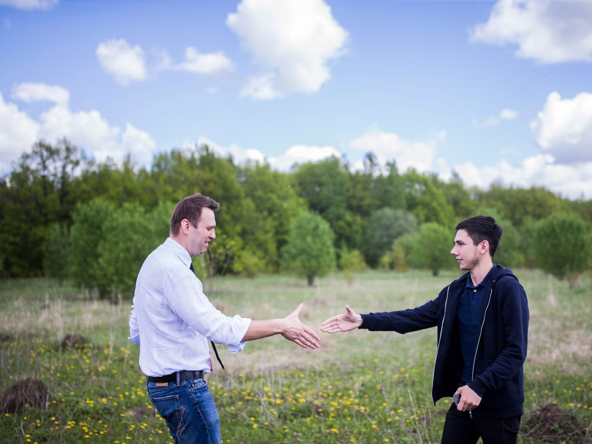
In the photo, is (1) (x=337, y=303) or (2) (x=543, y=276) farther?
(2) (x=543, y=276)

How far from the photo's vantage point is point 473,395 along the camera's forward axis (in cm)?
312

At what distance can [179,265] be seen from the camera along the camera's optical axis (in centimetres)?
294

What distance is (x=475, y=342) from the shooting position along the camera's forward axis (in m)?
3.51

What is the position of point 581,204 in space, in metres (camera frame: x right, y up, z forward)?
(42.08, 2.61, 68.21)

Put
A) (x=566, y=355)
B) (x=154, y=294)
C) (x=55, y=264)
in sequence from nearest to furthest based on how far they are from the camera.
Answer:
(x=154, y=294) → (x=566, y=355) → (x=55, y=264)

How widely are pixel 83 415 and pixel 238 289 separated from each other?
72.7ft

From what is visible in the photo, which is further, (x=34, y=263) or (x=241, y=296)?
(x=34, y=263)

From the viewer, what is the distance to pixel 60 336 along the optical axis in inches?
420

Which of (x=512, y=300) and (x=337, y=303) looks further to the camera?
(x=337, y=303)

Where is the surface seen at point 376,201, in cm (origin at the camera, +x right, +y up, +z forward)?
(1063, 272, 6164)

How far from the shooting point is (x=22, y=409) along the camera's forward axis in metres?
6.12

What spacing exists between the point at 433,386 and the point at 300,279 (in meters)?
33.4

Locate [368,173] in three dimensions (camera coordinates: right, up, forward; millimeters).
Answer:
(9970, 6762, 64522)

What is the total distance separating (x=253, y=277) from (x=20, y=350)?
28.3m

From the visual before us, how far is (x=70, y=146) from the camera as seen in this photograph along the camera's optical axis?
3735 centimetres

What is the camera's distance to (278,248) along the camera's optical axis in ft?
167

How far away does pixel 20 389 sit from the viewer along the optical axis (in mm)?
6331

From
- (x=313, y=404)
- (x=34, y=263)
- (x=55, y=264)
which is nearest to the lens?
(x=313, y=404)

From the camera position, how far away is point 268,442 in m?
5.51

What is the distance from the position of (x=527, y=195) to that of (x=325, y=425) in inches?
2800

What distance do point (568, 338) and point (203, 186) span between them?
3303 centimetres

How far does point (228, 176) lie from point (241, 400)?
115ft
